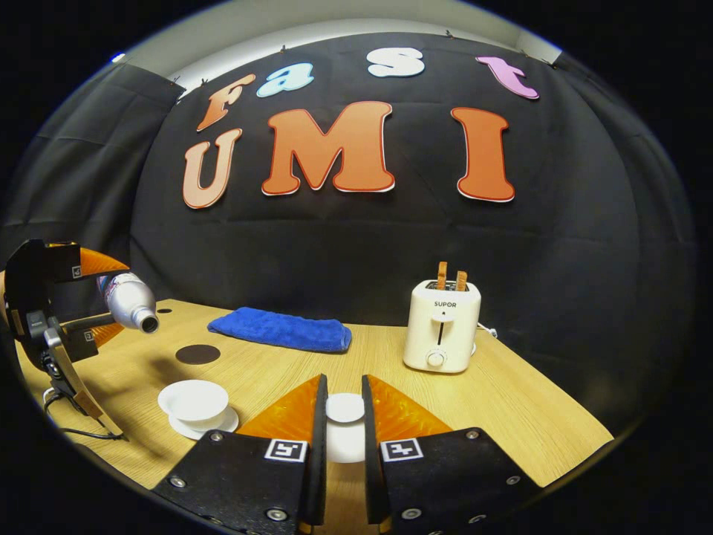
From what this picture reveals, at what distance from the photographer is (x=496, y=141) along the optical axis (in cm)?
41.3

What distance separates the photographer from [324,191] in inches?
21.03

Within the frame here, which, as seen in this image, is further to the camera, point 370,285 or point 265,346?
point 370,285

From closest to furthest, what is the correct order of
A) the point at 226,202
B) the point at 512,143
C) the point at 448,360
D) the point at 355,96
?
the point at 448,360 → the point at 512,143 → the point at 355,96 → the point at 226,202

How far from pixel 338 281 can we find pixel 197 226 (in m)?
0.488

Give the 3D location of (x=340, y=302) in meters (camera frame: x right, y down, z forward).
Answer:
(-0.040, 0.101, 0.592)

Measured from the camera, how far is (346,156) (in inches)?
19.83

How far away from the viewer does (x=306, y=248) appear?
573 mm

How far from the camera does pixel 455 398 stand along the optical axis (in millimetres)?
268

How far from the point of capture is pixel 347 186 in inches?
20.40

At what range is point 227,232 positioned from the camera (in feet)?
1.968

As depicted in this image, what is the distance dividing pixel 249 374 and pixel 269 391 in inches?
2.61

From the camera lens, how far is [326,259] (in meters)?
0.571

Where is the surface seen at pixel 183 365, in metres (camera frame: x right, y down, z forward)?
(-0.305, 0.197, 0.304)

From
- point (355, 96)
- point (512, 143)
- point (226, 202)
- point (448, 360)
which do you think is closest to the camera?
point (448, 360)

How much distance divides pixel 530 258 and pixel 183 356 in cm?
79.4

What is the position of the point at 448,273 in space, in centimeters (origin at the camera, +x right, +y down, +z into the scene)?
(21.4, 1.4, 52.2)

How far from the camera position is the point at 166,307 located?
1.937 ft

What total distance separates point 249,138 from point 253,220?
29.3 centimetres

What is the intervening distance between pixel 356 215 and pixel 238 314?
42.4 cm

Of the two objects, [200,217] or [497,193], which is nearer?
[497,193]

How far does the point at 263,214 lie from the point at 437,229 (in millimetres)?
435

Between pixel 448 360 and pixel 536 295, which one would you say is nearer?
pixel 448 360
